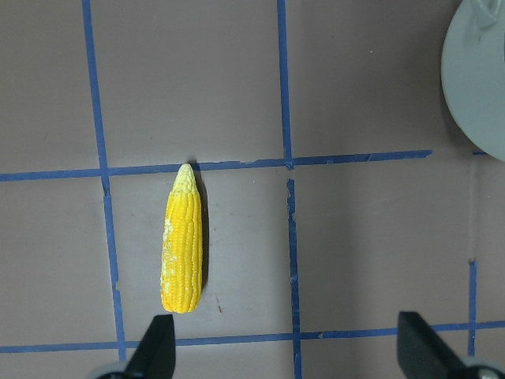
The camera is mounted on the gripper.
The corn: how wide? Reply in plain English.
The real width of the corn is roughly 4.7 cm.
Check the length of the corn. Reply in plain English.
The longest side of the corn is approximately 18.3 cm.
